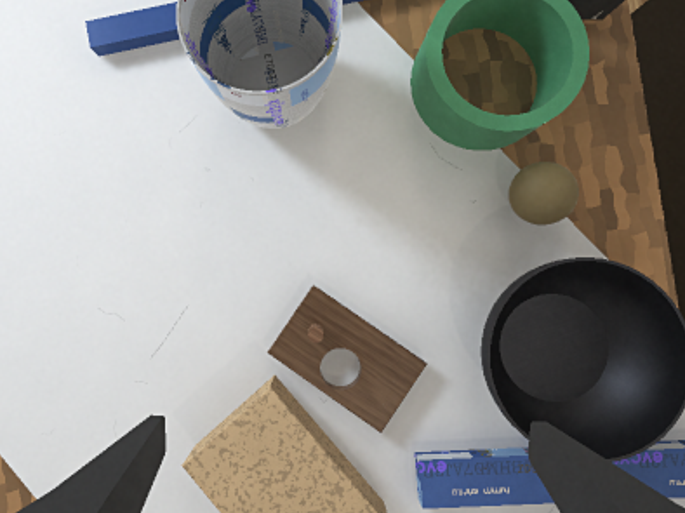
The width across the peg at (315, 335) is 0.009 m.
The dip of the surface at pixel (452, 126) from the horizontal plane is 90 deg.
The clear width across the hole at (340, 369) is 0.027 m.
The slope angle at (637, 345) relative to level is 53 deg.
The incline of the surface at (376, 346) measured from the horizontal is 0 deg.
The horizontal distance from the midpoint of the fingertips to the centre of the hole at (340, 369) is 0.018 m.
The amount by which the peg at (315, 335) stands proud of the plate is 0.020 m.
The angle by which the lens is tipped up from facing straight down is 3 deg.
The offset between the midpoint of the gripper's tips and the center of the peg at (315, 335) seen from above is 0.011 m.
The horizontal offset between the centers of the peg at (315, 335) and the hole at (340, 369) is 0.029 m.
